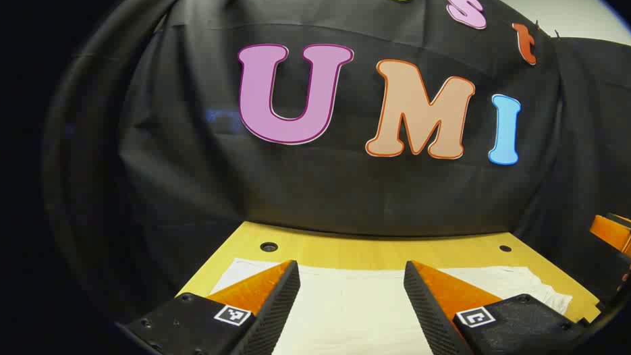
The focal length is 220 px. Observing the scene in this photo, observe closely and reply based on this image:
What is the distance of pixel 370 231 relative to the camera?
668mm

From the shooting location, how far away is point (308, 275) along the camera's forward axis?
50.8 centimetres

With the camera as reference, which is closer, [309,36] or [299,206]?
[309,36]

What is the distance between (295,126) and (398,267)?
530mm

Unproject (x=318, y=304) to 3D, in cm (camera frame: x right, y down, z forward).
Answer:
(-0.8, 31.8, 40.2)

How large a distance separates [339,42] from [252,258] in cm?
70.5

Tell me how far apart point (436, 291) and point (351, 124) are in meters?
0.508

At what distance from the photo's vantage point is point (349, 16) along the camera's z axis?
442 mm

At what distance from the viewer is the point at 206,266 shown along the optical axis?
0.496m

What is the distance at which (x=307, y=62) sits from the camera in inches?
19.52

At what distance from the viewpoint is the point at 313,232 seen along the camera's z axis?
0.730 m

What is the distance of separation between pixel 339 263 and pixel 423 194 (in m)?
0.344

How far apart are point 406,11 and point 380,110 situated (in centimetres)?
39.3

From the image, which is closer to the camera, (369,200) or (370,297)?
(370,297)

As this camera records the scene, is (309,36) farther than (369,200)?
No

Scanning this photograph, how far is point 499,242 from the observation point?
1.943 feet

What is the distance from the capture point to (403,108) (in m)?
0.508

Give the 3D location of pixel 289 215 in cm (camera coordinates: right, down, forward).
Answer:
(-8.4, 13.7, 67.6)

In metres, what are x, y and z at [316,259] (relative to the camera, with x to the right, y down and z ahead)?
(-0.004, 0.265, 0.578)

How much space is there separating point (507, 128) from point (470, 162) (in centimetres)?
20.2

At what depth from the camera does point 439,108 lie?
1.615 ft
